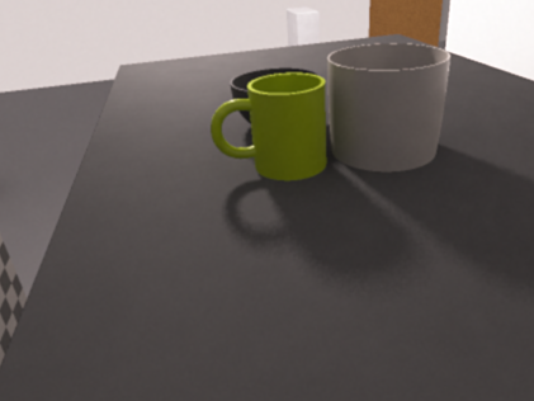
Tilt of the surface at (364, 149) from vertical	4 deg
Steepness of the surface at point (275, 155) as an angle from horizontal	90 deg
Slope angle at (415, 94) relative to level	90 deg
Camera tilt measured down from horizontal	30 deg
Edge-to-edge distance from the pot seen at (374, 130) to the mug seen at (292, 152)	0.3 inches
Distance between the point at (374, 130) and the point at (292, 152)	2.8 inches
